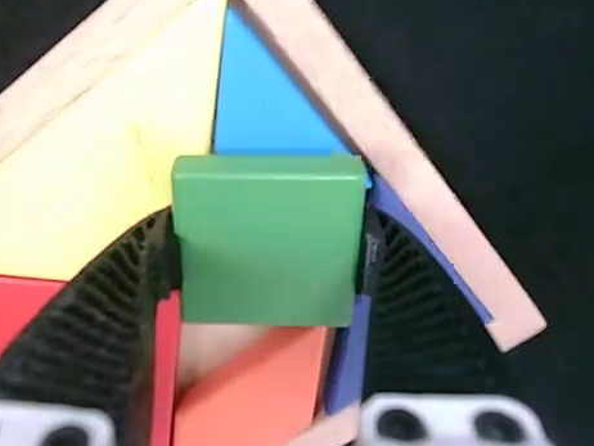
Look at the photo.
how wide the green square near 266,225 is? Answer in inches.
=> approx. 1.5 inches
